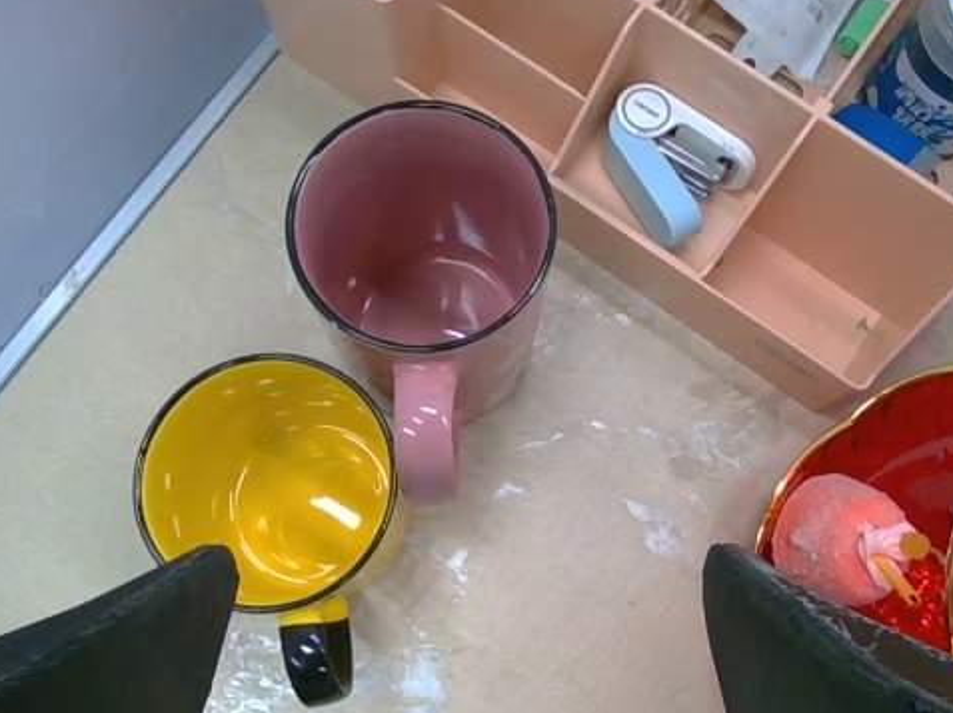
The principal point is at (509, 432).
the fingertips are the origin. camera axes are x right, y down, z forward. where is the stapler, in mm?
(78, -144, 188)
